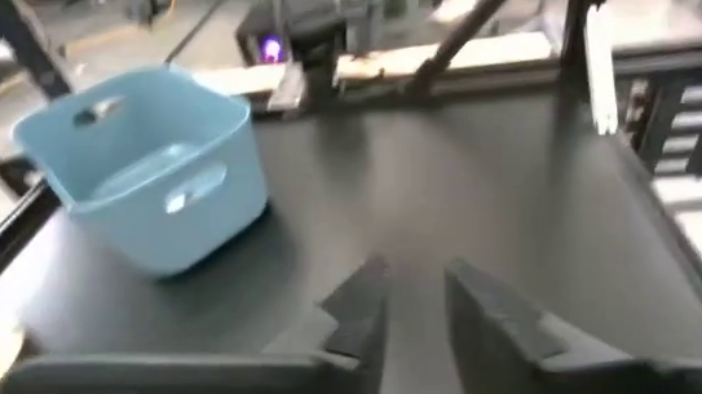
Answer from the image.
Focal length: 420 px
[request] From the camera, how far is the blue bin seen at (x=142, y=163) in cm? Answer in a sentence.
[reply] From the viewpoint of this photo, the blue bin seen at (x=142, y=163) is 64.2 centimeters away.
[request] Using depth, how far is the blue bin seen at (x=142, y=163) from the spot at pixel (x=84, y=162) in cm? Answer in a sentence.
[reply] The distance of the blue bin seen at (x=142, y=163) from the spot at pixel (x=84, y=162) is about 7.4 centimeters.
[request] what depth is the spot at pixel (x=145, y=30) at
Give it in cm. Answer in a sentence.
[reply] The photo places the spot at pixel (x=145, y=30) at a depth of 408.9 centimeters.
